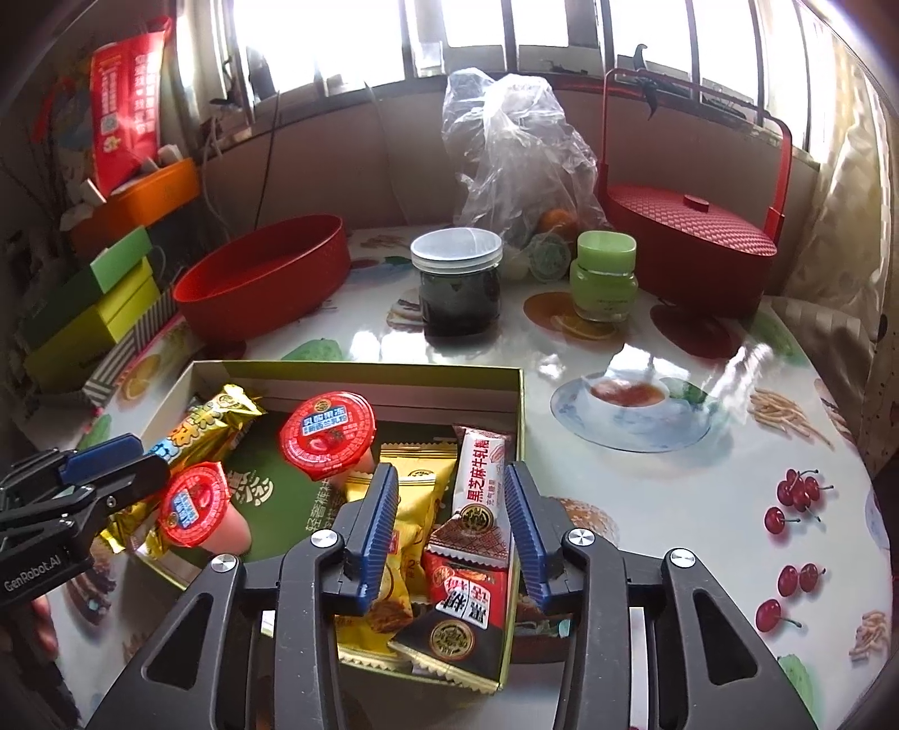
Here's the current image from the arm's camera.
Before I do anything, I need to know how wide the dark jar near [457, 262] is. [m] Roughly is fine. 0.06 m
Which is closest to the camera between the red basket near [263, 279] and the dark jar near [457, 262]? The dark jar
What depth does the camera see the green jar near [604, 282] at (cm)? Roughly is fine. 23 cm
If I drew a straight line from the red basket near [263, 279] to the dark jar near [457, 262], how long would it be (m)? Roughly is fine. 0.17 m
